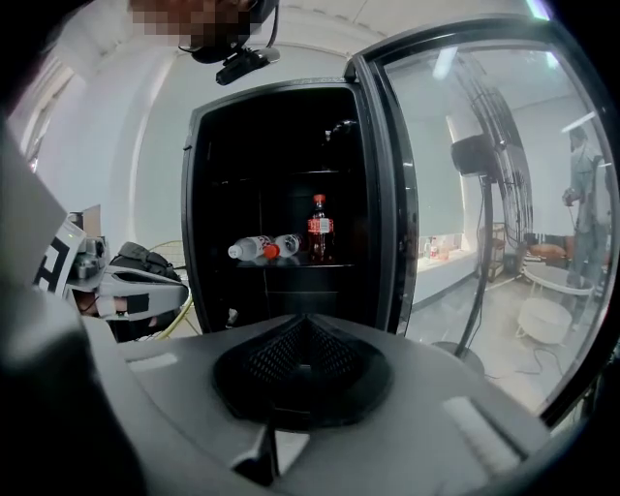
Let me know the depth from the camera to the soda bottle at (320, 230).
339 millimeters
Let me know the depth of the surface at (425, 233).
1192 millimeters
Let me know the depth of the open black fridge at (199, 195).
259 millimeters
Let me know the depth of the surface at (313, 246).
355 millimeters
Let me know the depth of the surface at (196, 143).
229 millimeters
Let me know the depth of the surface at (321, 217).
345 millimeters
